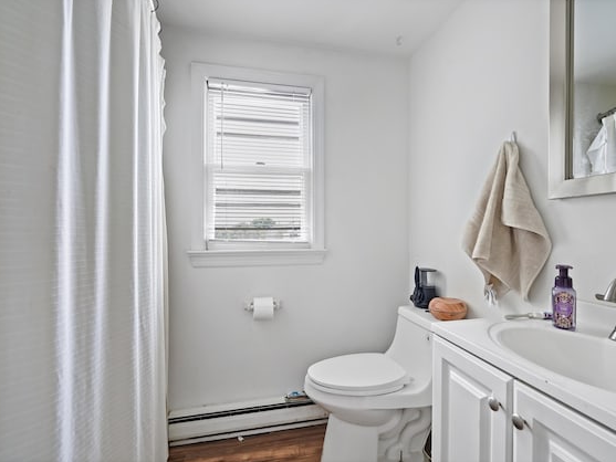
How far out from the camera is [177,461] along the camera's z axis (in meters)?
1.69

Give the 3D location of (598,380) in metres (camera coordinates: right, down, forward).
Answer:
(0.77, 0.40, 0.86)

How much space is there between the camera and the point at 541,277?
3.86 ft

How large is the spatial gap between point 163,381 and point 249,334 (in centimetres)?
55

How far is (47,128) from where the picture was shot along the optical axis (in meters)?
0.62

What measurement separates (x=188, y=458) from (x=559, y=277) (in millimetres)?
1833

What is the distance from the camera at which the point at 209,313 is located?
1902 millimetres

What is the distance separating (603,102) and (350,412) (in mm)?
1440

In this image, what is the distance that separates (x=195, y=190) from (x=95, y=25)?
113 cm

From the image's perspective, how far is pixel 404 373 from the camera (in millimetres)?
1549

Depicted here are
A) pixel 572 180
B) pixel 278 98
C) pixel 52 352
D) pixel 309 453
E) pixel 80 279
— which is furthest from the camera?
pixel 278 98

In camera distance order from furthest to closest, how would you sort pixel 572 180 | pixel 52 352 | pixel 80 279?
1. pixel 572 180
2. pixel 80 279
3. pixel 52 352

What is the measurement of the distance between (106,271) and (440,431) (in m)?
1.10

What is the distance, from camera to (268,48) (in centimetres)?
196

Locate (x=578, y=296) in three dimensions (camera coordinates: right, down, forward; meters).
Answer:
(0.88, 0.21, 1.05)

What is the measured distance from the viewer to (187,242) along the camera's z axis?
6.18 feet

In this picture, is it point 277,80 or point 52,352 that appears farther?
point 277,80

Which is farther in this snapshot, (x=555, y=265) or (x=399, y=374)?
(x=399, y=374)

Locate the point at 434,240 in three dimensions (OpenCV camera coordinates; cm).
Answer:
(71, 5, 185)

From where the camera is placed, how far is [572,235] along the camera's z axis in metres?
1.07

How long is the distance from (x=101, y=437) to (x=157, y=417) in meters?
0.67

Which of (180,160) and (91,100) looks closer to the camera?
(91,100)

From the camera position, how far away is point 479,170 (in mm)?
1493
